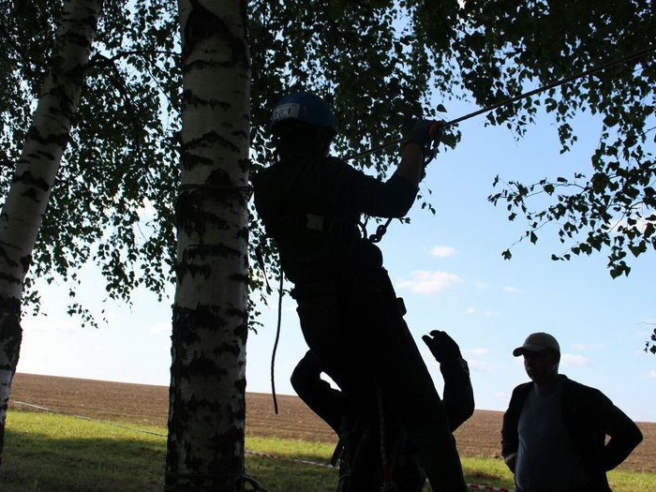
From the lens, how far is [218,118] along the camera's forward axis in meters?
3.41

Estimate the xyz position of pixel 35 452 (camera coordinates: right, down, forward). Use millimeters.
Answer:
(-5084, 3579, 12729)

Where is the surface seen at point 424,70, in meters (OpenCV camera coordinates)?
(1.25, -2.25, 9.37)

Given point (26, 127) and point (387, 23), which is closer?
point (387, 23)

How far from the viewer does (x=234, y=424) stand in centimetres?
315

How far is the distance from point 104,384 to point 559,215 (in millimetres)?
65044

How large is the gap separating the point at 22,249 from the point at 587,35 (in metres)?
6.38

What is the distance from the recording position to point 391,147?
9.17 meters

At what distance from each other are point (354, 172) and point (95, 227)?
1030 centimetres

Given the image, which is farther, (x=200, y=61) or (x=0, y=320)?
(x=0, y=320)

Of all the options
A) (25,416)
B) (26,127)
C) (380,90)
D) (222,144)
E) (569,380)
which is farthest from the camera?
(25,416)

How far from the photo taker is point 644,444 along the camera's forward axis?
35.4 m

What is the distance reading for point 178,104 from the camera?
10185mm

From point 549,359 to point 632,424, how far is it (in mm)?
674

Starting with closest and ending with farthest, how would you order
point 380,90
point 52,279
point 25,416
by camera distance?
point 380,90 → point 52,279 → point 25,416

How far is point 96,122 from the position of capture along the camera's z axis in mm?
10705

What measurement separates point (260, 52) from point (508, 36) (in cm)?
265

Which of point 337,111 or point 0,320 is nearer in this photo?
point 0,320

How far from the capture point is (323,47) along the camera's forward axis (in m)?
8.19

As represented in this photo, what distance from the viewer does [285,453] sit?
16.1 m

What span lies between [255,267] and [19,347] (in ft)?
14.1

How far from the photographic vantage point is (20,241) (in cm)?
651

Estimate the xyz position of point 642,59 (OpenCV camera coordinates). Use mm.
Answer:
(3699, -2194, 8558)
